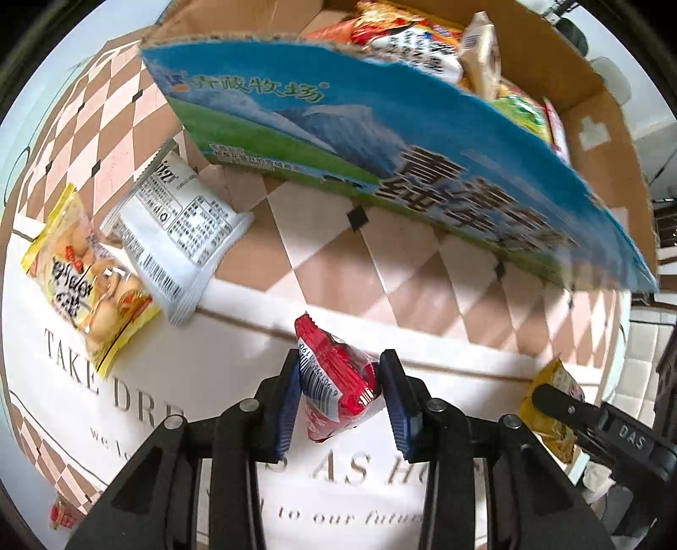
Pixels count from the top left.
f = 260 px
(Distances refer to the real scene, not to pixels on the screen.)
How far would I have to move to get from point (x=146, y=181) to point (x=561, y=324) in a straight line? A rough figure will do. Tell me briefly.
About 363 millimeters.
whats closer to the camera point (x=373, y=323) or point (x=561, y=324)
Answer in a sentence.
Point (x=373, y=323) is the nearer one.
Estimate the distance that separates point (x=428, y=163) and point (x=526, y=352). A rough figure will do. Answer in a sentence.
It's about 178 millimeters.
